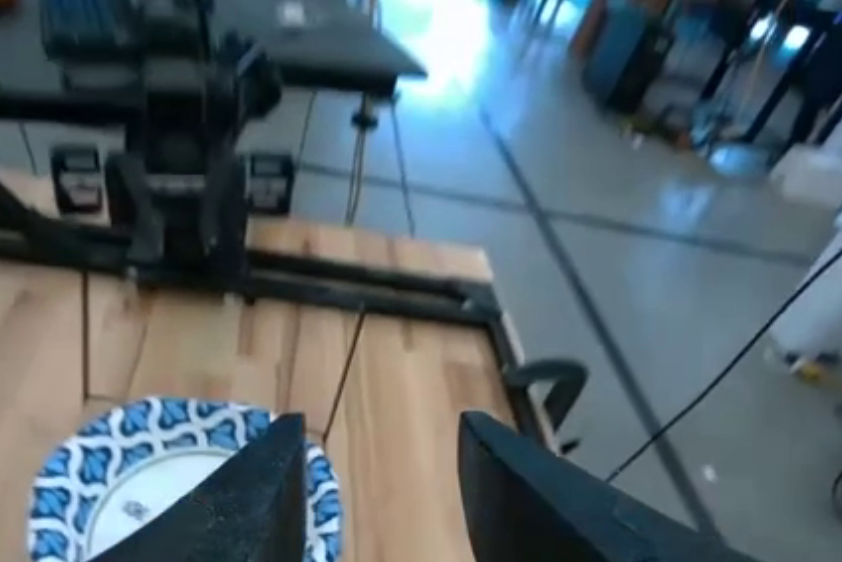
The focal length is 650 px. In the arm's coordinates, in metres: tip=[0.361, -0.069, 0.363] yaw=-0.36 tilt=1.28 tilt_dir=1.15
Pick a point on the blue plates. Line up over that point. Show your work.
Blue plates: at (145, 469)
Where the gripper would land: below the picture
Error right in the picture ≈ -0.079 m
Error up in the picture ≈ 0.217 m
Picture right, in the arm's axes = (cos(yaw), sin(yaw)) = (cos(-0.36), sin(-0.36)) = (0.936, -0.352)
Picture up, in the arm's axes = (-sin(yaw), cos(yaw)) = (0.352, 0.936)
Move = error right · picture right + error up · picture up = -0.079 · (0.936, -0.352) + 0.217 · (0.352, 0.936) = (0.002, 0.231) m
New position = tip + move = (0.361, -0.069) + (0.002, 0.231) = (0.363, 0.162) m
Distance to move = √(0.002² + 0.231²) = 0.231 m
Lined up already (within 0.02 m)? 0.231 ≥ 0.02, so no
